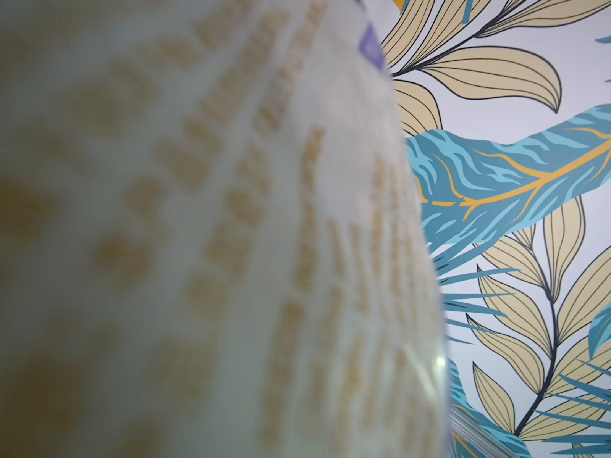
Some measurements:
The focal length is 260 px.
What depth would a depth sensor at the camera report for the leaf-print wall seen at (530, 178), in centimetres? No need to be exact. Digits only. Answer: 48
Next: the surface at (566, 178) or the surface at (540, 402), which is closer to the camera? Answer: surface at (566, 178)
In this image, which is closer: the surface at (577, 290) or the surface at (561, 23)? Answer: surface at (561, 23)
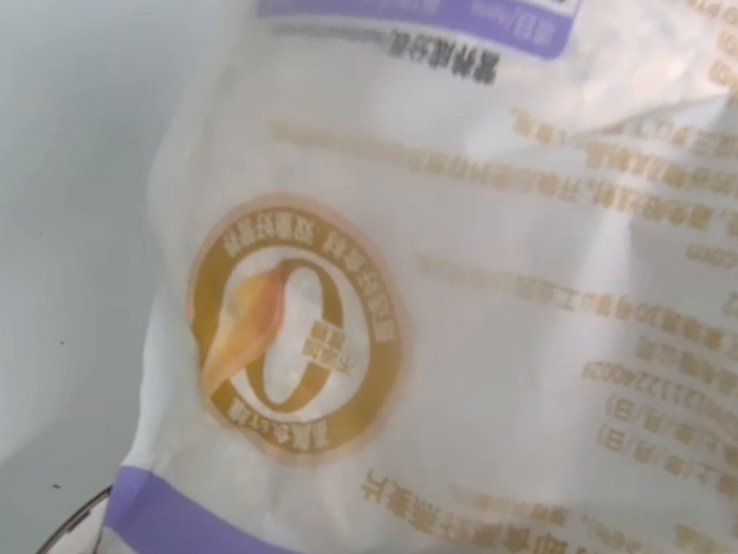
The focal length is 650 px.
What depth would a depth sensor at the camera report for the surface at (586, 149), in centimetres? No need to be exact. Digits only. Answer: 10
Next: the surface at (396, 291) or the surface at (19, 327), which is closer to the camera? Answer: surface at (396, 291)
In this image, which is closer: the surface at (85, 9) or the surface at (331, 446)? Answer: surface at (331, 446)
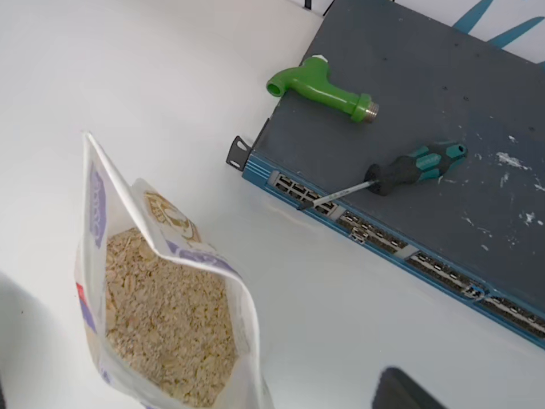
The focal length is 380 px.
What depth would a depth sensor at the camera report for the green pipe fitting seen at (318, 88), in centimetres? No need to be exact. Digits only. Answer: 39
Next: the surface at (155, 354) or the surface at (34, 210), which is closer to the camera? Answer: surface at (155, 354)
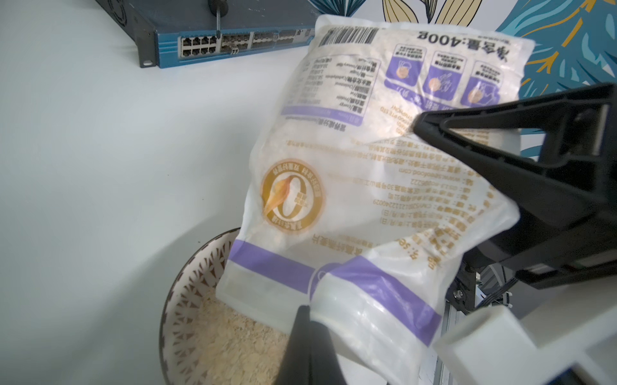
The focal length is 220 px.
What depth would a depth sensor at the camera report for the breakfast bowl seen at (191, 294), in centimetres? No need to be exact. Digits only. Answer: 15
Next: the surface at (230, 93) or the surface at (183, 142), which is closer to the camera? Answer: surface at (183, 142)
